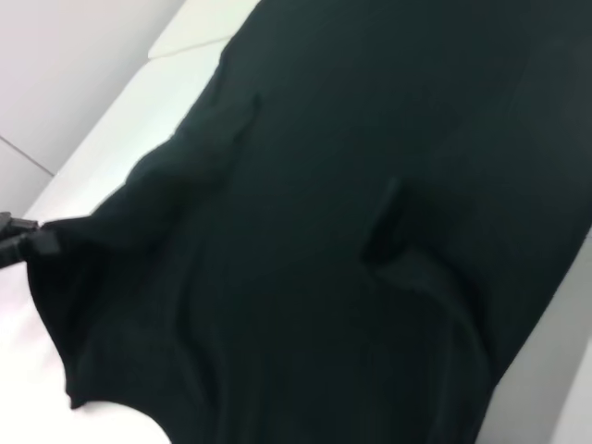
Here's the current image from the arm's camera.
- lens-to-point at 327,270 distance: 345 millimetres.
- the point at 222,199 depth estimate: 464 millimetres.
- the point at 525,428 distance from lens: 233 millimetres.
